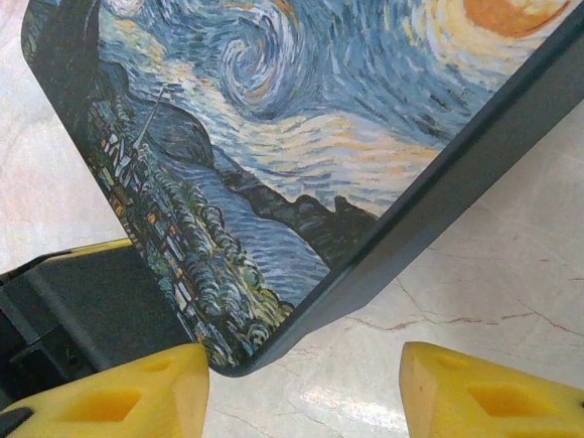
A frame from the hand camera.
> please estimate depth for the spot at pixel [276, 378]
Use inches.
Estimated at 7.3 inches.
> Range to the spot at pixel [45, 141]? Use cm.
Its depth is about 31.0 centimetres.
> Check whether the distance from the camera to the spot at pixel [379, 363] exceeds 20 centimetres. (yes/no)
No
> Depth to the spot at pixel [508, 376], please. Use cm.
7.1 centimetres from the camera.
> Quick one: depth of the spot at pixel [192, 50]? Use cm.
10.4 centimetres or so.
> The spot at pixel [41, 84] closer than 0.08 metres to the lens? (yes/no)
No
